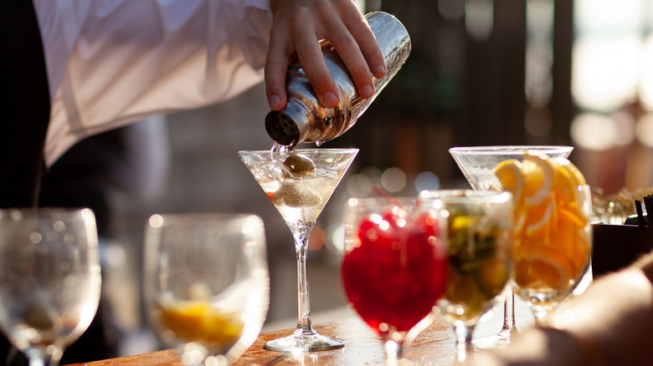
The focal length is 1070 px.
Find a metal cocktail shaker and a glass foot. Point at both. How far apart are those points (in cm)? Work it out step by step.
Metal cocktail shaker: pixel (351, 104), depth ≈ 97.2 cm
Glass foot: pixel (304, 343), depth ≈ 91.2 cm
Offset across the image ≈ 21.2 cm
Depth offset = 97.2 - 91.2 = 6.0 cm
Straight-line distance = sqrt(offset across the image^2 + depth offset^2) = sqrt(21.2^2 + 6.0^2) = 22.0 cm
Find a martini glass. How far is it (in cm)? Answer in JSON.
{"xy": [300, 214], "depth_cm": 97.9}
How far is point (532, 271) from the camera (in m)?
0.759
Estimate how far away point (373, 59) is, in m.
0.958
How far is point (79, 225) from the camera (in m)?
0.679
